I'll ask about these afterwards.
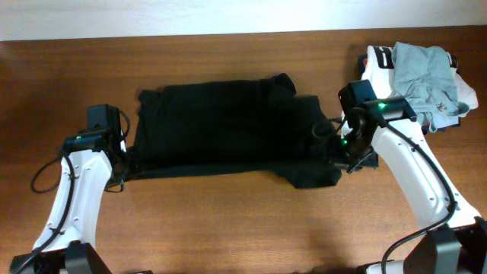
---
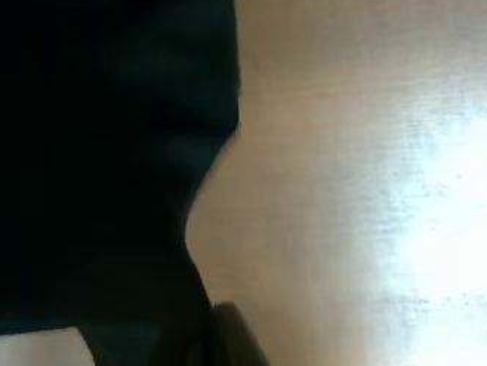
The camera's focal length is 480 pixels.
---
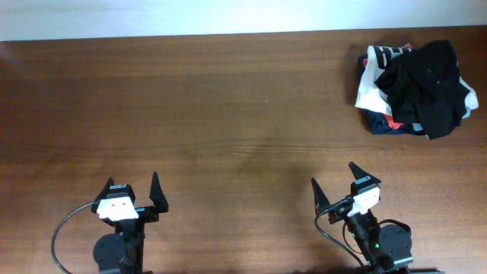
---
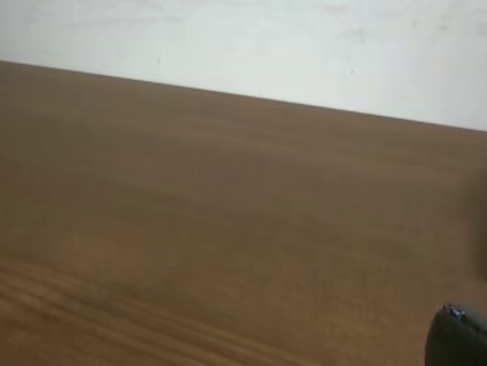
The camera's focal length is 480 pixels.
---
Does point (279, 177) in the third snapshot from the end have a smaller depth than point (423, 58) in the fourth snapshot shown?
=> Yep
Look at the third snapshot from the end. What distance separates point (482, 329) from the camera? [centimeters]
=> 26.8
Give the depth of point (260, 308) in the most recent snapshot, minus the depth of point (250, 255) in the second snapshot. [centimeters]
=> 8.9
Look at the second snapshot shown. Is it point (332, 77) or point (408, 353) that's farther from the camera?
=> point (408, 353)
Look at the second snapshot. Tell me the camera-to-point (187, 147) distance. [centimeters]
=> 21.2
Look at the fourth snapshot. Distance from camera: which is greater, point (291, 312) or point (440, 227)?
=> point (440, 227)
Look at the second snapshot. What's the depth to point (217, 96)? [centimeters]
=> 20.3
